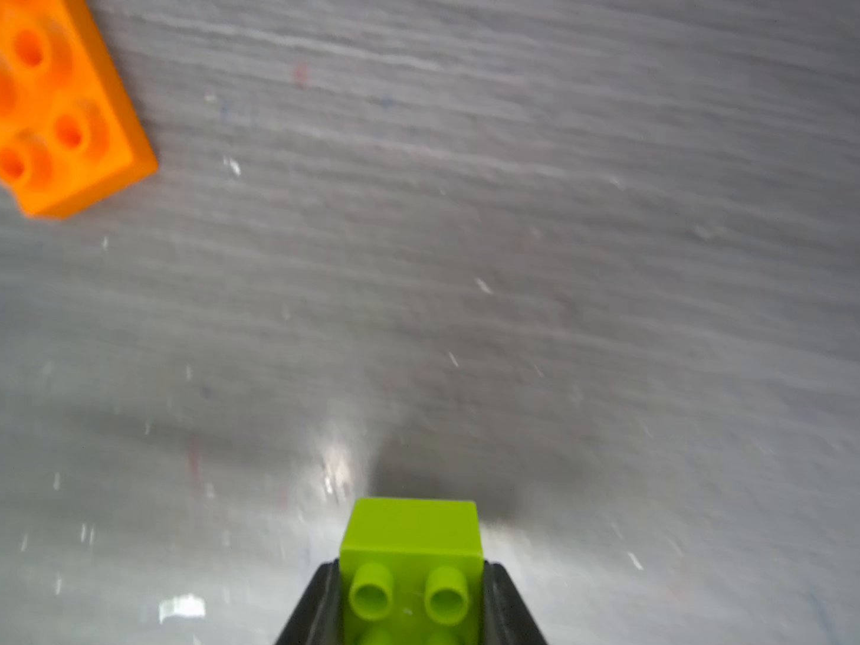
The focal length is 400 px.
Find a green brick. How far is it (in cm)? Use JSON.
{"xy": [413, 544], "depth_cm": 8.5}
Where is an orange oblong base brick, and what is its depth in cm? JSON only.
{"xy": [32, 75], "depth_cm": 8.5}
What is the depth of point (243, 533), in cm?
12.1
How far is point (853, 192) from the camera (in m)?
0.091
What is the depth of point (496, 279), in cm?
10.0
